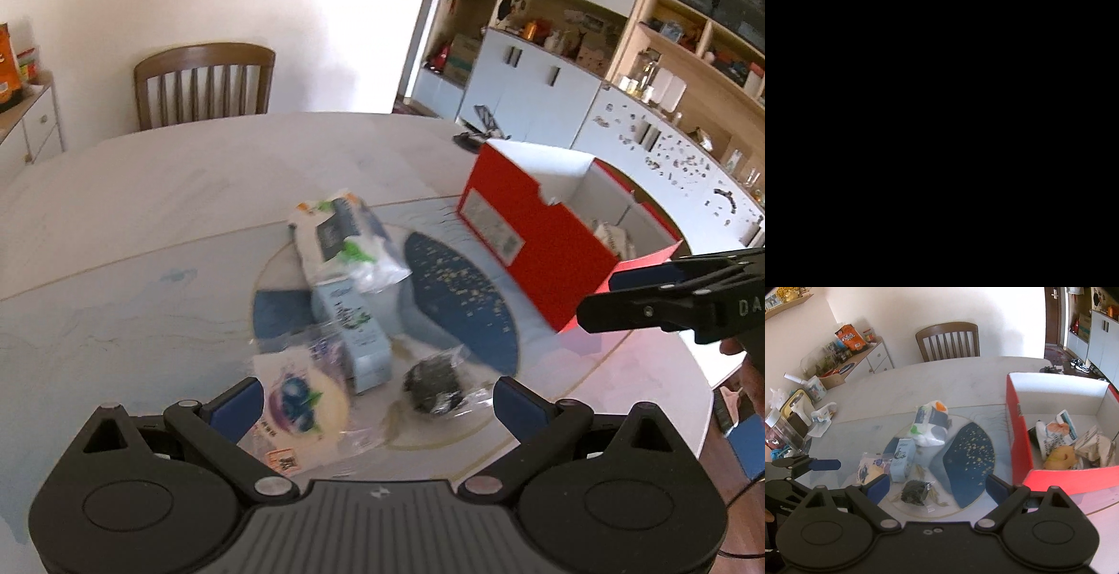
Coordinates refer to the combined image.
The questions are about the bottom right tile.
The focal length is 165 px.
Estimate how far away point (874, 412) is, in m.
0.49
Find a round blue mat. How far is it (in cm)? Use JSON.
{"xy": [969, 454], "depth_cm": 31.9}
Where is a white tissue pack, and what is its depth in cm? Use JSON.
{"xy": [930, 425], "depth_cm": 33.3}
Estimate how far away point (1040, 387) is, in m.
0.28
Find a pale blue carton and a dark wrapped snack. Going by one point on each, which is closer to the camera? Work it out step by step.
Pale blue carton: pixel (903, 460), depth ~ 30.4 cm
Dark wrapped snack: pixel (914, 492), depth ~ 26.3 cm
Comparison: 26.3 < 30.4
Closer: dark wrapped snack
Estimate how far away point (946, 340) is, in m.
1.08
